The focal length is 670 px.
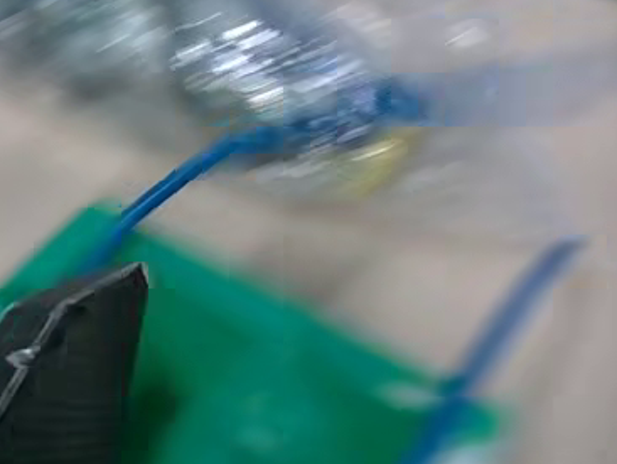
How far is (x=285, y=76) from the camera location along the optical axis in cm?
20.2

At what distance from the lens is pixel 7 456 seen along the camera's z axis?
2.46 inches

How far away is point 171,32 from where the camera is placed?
0.212 meters

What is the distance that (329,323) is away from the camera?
0.454ft

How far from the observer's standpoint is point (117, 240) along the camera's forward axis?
0.145 m

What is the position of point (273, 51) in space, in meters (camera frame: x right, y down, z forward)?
(-0.011, -0.056, 0.206)

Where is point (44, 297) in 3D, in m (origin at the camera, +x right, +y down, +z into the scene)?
(-0.031, 0.008, 0.080)

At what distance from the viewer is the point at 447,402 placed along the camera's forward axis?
131 millimetres

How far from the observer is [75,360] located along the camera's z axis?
75 millimetres

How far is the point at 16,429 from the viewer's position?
0.064 meters

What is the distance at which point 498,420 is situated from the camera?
127 mm
